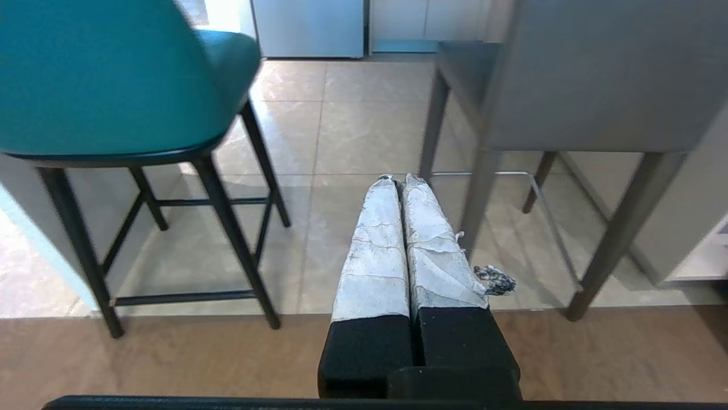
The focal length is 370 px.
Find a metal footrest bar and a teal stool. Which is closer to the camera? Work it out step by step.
Metal footrest bar: pixel (173, 298), depth ≈ 84.2 cm
Teal stool: pixel (127, 84), depth ≈ 46.8 cm
Depths: 46.8 < 84.2
Closer: teal stool
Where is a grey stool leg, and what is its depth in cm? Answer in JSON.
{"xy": [658, 168], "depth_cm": 65.6}
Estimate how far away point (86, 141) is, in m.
0.528
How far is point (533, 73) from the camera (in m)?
0.521
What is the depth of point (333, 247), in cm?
113.4
